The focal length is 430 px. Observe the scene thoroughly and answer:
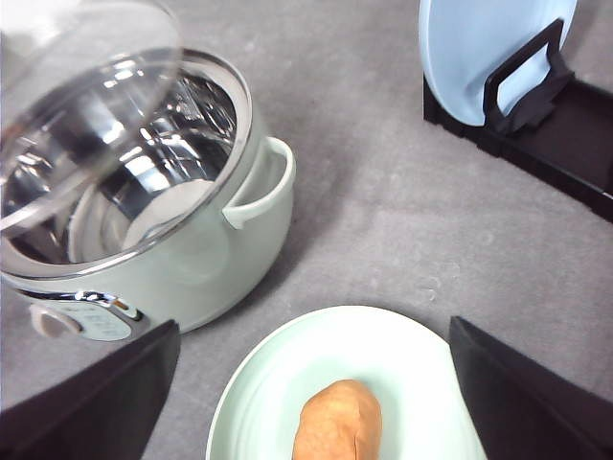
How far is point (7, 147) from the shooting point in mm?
382

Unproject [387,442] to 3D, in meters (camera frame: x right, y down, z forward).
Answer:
(0.051, 0.151, 0.308)

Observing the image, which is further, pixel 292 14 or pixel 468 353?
pixel 292 14

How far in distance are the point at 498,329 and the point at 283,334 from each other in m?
0.168

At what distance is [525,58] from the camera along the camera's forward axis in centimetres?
39.4

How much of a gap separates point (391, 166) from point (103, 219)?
0.967 ft

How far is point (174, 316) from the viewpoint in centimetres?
33.9

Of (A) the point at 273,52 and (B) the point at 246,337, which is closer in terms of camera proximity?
(B) the point at 246,337

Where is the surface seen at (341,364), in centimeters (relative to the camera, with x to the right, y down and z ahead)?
(2.1, 10.7, 34.3)

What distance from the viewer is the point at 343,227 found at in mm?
420

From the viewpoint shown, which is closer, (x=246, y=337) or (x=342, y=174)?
(x=246, y=337)

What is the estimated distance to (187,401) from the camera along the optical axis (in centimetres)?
35.9

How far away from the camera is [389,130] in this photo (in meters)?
0.476

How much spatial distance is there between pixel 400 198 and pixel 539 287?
143 millimetres

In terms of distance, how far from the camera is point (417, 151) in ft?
1.481

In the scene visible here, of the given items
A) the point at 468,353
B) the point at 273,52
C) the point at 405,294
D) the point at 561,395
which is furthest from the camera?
the point at 273,52

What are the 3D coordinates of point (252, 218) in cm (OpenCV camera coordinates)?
(-4.7, -0.8, 32.8)

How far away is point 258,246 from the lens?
35.2 centimetres

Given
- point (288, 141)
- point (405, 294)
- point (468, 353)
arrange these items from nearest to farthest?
1. point (468, 353)
2. point (405, 294)
3. point (288, 141)

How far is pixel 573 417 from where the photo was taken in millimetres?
76

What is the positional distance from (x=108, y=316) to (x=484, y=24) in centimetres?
40.2

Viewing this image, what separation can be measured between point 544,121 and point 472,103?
7.7 cm

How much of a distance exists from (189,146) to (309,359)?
9.67 inches
